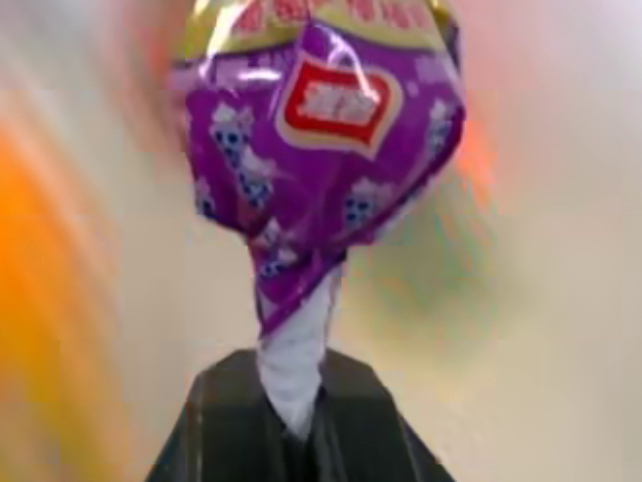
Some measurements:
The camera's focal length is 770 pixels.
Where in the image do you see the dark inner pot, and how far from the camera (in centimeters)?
Not visible
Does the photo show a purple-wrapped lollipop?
Yes
